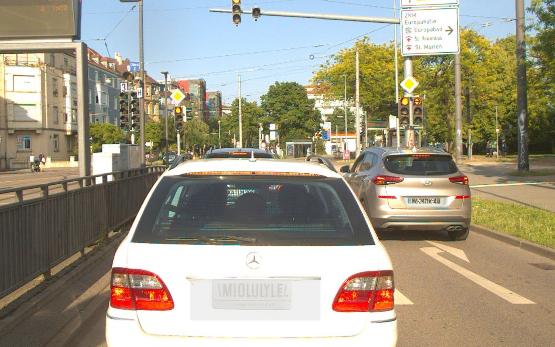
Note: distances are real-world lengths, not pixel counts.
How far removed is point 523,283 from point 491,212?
6865 millimetres

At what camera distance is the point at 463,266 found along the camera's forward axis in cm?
876

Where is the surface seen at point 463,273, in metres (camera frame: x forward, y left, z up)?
(8.21, -2.42, -1.24)

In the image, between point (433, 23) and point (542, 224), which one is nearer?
point (542, 224)

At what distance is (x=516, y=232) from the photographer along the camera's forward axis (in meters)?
11.4

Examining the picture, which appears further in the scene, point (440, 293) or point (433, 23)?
point (433, 23)

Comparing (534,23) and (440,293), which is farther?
(534,23)

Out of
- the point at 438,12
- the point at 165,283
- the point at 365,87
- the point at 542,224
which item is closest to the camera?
the point at 165,283

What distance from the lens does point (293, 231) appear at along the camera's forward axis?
11.1 feet

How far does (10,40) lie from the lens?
831 centimetres

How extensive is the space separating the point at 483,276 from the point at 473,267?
0.61m

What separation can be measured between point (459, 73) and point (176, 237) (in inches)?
1705

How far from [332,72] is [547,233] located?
60025 millimetres

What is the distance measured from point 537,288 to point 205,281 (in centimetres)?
538

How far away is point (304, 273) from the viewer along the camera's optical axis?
335cm

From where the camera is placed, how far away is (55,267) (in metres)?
6.42

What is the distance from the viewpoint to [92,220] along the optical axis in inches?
320

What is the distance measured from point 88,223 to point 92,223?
216 mm

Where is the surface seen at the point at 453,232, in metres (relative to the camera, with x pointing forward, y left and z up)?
(11.49, -3.21, -1.02)

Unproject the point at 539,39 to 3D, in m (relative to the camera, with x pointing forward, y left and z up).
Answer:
(22.65, -9.48, 4.62)

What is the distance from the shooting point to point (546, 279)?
784 centimetres

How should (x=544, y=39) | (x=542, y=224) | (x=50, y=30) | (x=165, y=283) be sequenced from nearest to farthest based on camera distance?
(x=165, y=283) < (x=50, y=30) < (x=542, y=224) < (x=544, y=39)

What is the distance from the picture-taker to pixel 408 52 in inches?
753
